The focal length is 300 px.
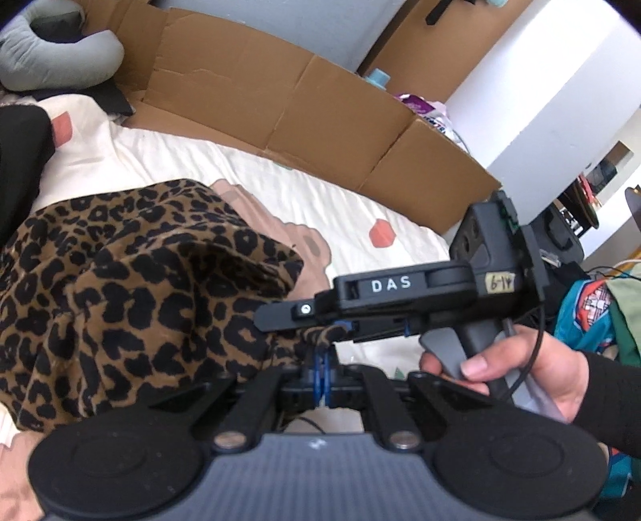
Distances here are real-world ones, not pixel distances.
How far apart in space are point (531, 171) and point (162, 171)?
0.732 meters

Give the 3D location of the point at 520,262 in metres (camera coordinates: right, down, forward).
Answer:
(0.127, -0.014, 0.158)

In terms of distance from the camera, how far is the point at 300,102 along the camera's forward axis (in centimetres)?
48.6

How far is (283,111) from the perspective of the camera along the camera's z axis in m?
0.501

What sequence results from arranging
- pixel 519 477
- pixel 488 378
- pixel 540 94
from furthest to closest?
1. pixel 540 94
2. pixel 488 378
3. pixel 519 477

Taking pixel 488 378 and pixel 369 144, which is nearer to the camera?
pixel 488 378

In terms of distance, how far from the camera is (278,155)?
56.5 cm

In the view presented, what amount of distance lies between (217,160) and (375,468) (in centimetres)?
47.9

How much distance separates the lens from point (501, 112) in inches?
20.10

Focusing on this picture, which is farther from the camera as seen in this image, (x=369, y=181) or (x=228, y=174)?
(x=369, y=181)

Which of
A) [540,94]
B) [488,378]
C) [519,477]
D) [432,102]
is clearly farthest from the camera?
[432,102]

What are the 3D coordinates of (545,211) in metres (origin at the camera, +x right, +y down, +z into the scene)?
(0.804, -0.258, 0.815)

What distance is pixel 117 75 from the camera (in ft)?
1.317

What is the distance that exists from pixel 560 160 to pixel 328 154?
55.5 centimetres

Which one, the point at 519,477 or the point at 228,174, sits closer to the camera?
the point at 519,477

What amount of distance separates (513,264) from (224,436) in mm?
183

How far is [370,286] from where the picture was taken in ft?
0.481

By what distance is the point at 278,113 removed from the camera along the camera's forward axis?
0.504m

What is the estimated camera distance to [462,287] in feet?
0.472

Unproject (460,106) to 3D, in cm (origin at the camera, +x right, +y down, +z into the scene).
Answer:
(39.5, -50.1, 66.2)

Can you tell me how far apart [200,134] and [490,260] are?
55.0 cm

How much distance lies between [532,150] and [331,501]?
2.340 feet

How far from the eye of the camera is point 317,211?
48.9 centimetres
